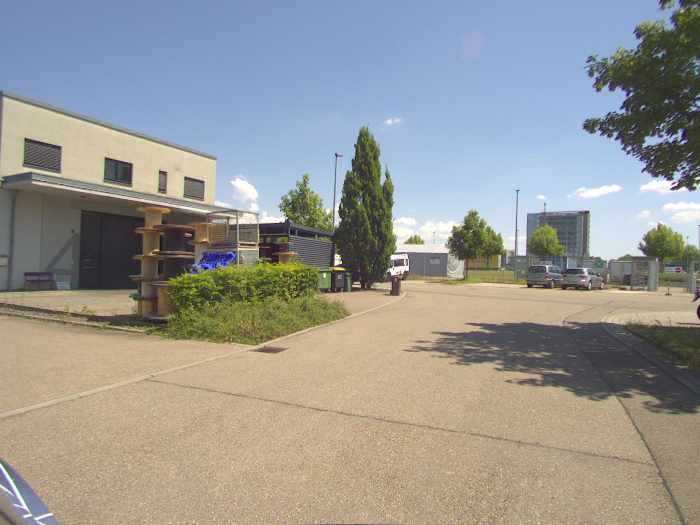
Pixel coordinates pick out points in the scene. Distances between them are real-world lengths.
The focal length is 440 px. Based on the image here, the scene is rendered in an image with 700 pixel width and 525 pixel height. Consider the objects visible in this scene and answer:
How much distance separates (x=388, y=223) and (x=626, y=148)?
639 inches

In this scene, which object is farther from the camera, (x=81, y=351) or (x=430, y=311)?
(x=430, y=311)

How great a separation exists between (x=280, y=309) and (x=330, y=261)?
13908 mm

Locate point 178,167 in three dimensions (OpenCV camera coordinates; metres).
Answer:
(-11.12, -6.02, 28.47)

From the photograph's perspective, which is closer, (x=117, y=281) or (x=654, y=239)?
(x=117, y=281)

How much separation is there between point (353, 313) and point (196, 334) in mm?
5676

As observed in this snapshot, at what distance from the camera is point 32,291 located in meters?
21.6

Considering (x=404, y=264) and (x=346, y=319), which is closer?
(x=346, y=319)

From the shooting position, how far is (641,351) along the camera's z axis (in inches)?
299

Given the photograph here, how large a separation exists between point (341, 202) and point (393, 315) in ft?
43.3

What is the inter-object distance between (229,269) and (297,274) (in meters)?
2.51

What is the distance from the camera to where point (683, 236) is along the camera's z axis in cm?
7190

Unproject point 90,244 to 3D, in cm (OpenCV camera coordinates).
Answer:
(-1437, -95, 2432)

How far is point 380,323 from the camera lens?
11.4 meters

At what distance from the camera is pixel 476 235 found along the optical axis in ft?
120

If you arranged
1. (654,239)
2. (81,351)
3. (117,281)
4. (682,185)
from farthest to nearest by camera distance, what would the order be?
(654,239), (117,281), (682,185), (81,351)

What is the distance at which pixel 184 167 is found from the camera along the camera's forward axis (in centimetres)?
2889

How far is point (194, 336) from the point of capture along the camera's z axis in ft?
29.1

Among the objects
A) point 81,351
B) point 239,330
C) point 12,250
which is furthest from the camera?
point 12,250

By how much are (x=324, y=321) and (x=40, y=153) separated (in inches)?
774

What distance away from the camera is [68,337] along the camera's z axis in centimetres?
930

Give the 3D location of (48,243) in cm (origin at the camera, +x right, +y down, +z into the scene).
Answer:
(-1521, -92, 2222)

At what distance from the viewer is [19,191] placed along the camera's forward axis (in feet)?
68.2
